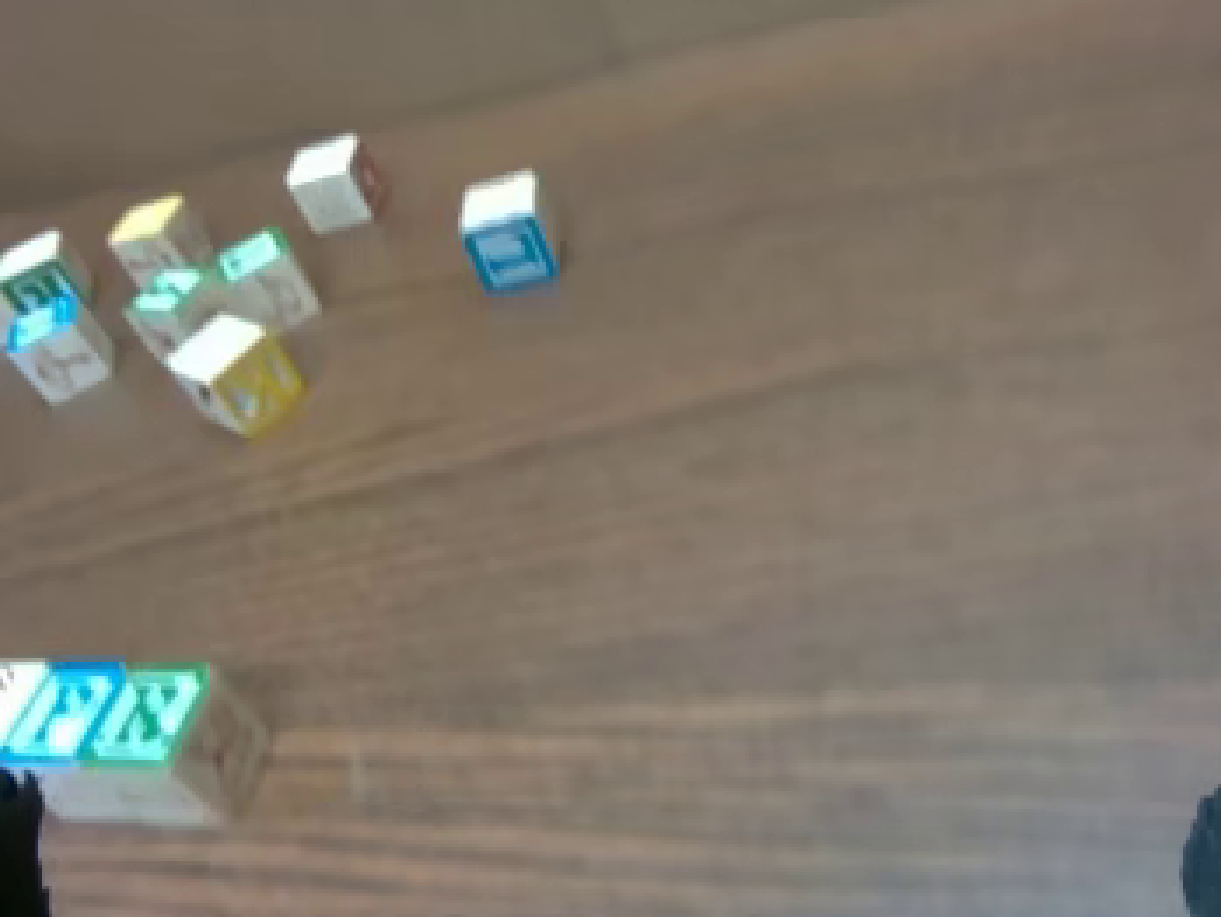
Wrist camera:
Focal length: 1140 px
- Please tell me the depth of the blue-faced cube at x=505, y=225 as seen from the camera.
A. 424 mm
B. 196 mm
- A
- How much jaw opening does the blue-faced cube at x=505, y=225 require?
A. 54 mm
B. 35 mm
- B
